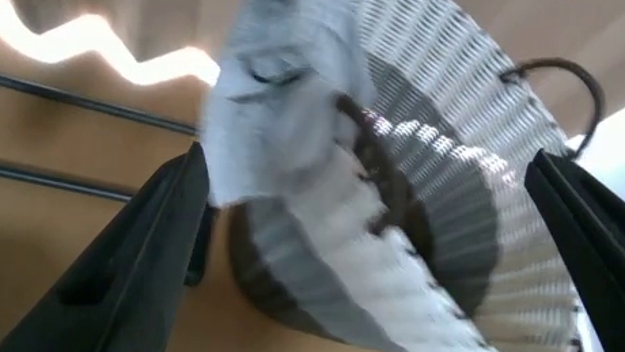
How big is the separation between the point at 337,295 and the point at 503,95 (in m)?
0.344

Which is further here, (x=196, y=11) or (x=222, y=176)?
(x=196, y=11)

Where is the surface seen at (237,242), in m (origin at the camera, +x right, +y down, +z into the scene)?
(-0.118, 0.107, 0.702)

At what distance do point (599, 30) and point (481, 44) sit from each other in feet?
1.276

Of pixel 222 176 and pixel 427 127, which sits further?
pixel 427 127

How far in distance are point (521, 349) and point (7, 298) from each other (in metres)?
0.660

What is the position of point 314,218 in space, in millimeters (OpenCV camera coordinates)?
(3, 45, 458)

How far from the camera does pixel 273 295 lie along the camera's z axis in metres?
0.671

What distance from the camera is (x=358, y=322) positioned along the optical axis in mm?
531

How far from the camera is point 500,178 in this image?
0.617m

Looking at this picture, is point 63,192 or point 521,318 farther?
point 63,192

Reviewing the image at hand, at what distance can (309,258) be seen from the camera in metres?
0.521

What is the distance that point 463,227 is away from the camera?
2.296 feet

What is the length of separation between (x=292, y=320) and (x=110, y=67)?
0.538 meters

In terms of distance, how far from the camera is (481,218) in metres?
0.660

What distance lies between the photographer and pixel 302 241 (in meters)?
0.506

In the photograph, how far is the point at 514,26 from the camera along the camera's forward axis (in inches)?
30.58

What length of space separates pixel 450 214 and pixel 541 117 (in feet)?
0.794

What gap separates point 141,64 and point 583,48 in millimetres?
835

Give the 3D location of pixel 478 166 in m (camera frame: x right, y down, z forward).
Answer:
(0.255, -0.014, 0.649)

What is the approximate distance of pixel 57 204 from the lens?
67.4 centimetres
